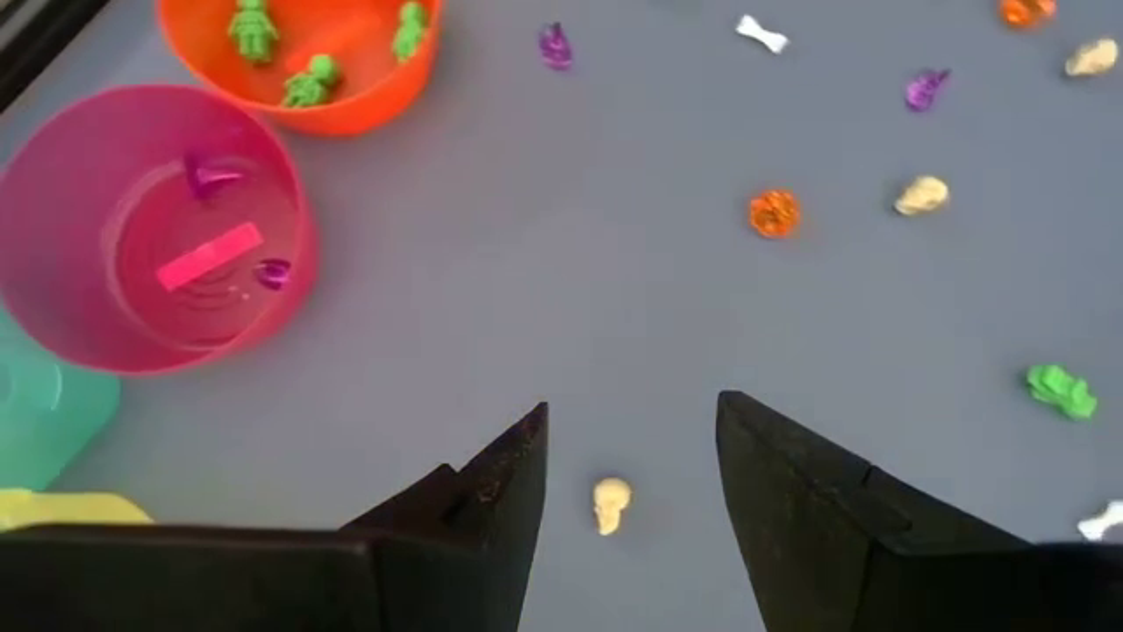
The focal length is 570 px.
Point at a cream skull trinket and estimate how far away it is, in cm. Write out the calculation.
Pixel: (609, 506)
Opposite edges: (612, 478), (612, 534)
Apparent size = 534 - 478 = 56 px
Actual size ~ 2.4 cm
Distance from the camera = focal length * actual size / apparent size = 570 * 2.4 / 56 = 24.4 cm
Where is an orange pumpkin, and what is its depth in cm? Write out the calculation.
Pixel: (772, 211)
Opposite edges: (748, 214), (799, 214)
Apparent size = 799 - 748 = 51 px
Actual size ~ 2.5 cm
Distance from the camera = focal length * actual size / apparent size = 570 * 2.5 / 51 = 27.9 cm
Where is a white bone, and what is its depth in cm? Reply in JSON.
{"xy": [758, 34], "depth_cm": 29.3}
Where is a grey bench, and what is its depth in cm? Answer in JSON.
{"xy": [579, 264], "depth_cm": 27.3}
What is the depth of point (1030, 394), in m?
0.276
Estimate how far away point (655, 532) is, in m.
0.257
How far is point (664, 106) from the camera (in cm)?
28.6
